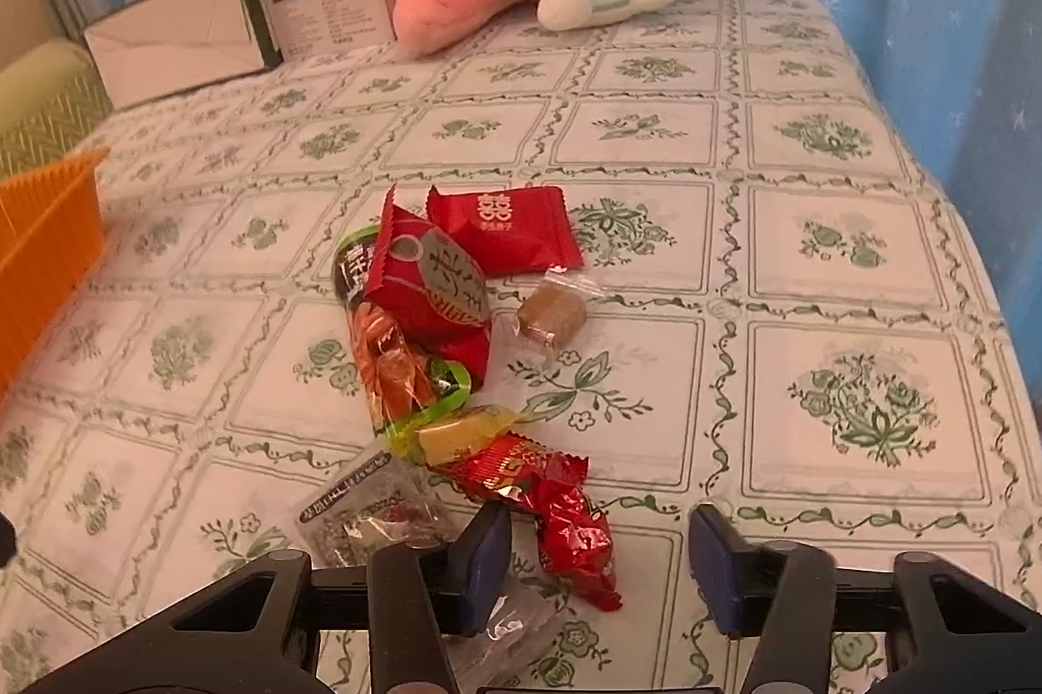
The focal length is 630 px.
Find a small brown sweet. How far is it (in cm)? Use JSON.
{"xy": [551, 317], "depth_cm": 23.1}
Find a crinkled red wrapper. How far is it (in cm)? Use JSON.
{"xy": [574, 539], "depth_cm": 16.4}
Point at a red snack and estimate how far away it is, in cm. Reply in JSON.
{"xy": [514, 230], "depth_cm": 25.1}
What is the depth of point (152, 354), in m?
0.26
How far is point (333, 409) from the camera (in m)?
0.22
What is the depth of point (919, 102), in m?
0.62
